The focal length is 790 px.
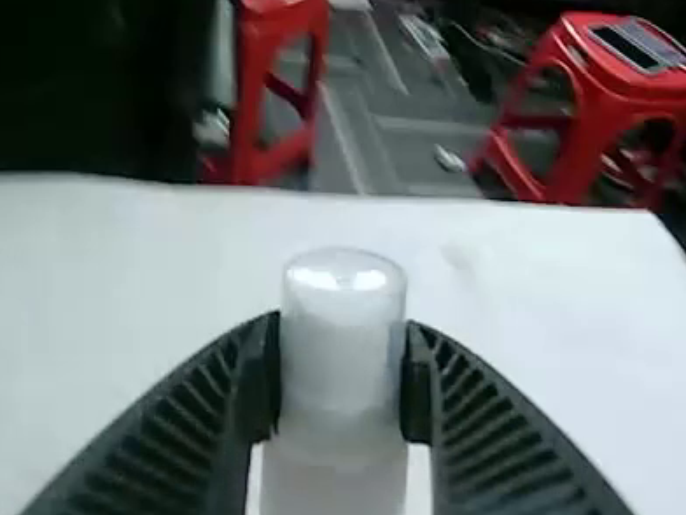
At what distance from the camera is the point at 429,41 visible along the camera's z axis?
2.263 meters

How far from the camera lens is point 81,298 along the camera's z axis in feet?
1.492

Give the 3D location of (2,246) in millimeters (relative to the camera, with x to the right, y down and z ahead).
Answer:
(-196, -7, 467)

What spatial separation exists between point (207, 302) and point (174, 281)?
0.024 metres

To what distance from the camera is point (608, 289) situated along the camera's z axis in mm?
577

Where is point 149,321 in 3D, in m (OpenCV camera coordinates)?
(-0.109, 0.036, 0.455)

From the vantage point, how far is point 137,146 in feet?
2.268

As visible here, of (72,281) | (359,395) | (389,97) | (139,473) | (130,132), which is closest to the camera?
(139,473)

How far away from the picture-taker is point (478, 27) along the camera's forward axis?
2387mm

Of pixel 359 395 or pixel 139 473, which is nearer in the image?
pixel 139 473

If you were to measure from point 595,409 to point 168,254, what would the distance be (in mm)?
283

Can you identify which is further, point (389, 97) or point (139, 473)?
point (389, 97)

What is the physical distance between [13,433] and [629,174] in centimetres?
163.6

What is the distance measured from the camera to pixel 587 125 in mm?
1550

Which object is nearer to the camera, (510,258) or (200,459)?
(200,459)

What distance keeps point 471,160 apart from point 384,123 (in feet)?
0.773

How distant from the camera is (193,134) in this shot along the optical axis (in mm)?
701

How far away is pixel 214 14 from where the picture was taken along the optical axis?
0.604 metres

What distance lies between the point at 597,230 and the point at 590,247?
25 mm

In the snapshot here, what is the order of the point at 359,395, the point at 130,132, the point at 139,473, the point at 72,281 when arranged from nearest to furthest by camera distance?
the point at 139,473
the point at 359,395
the point at 72,281
the point at 130,132

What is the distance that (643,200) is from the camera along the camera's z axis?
1747mm

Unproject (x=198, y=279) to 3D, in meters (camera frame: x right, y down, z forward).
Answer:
(-0.088, 0.013, 0.486)

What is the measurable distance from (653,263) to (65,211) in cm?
43.2
